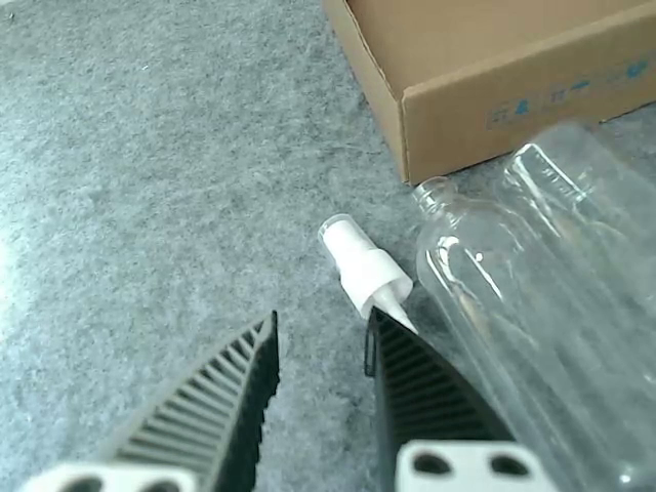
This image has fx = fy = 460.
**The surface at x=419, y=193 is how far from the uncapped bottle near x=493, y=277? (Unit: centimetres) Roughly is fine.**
5

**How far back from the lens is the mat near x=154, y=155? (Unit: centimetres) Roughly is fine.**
27

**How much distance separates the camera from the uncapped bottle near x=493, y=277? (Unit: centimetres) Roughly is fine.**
17

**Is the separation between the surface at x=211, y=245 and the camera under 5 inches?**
No

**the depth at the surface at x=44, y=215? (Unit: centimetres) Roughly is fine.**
27

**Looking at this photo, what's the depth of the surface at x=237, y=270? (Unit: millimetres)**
216

